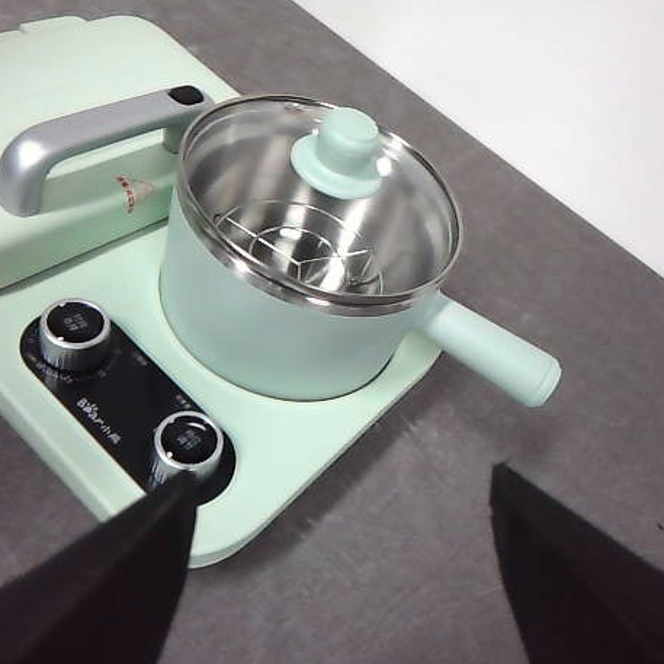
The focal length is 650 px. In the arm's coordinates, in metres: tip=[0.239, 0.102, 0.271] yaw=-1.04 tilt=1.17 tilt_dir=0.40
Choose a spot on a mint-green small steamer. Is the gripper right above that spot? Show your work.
Mint-green small steamer: pixel (260, 327)
Where the gripper would land: below the picture
Gap right in the picture ~ -0.004 m
Gap up in the picture ~ 0.163 m
Picture right, in the arm's axes = (cos(yaw), sin(yaw)) = (cos(-1.04), sin(-1.04)) = (0.506, -0.862)
Picture up, in the arm's axes = (-sin(yaw), cos(yaw)) = (0.862, 0.506)
Move = gap right * picture right + gap up * picture up = -0.004 * (0.506, -0.862) + 0.163 * (0.862, 0.506) = (0.138, 0.086) m
New position = tip + move = (0.239, 0.102) + (0.138, 0.086) = (0.377, 0.188) m
Length of the move = sqrt(0.138**2 + 0.086**2) = 0.163 m
Lined up (within 0.02 m)? 0.163 >= 0.02, so no
